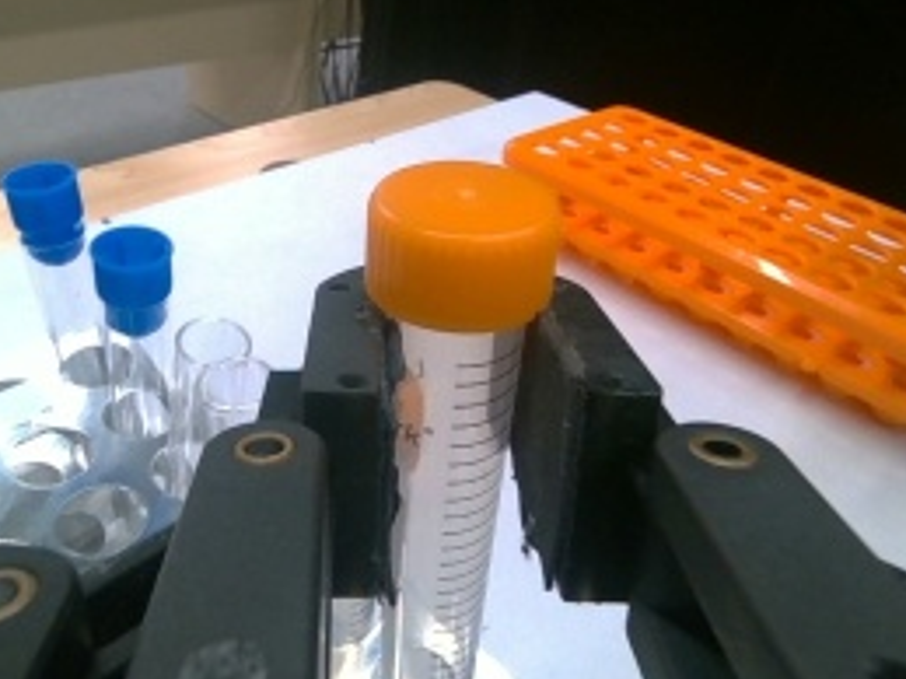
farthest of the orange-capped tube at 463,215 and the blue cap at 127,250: the blue cap
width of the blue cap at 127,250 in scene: 14 mm
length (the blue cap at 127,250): 22 mm
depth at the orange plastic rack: 331 mm
